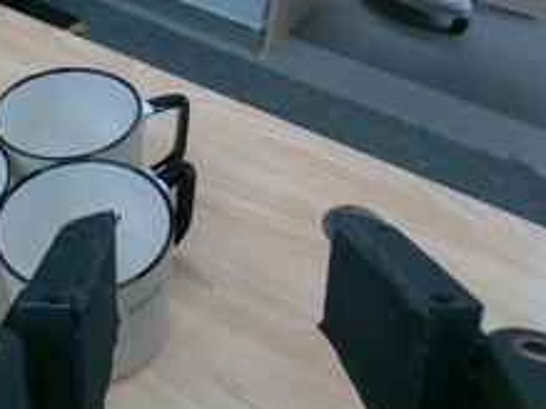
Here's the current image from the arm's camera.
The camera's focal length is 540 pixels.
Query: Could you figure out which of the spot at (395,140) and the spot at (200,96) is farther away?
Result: The spot at (395,140)
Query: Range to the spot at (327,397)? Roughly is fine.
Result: 31 cm
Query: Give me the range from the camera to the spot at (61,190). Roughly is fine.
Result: 27 cm
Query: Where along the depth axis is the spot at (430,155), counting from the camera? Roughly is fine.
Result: 144 cm
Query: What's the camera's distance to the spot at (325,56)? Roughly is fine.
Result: 169 cm
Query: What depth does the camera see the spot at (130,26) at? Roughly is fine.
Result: 165 cm
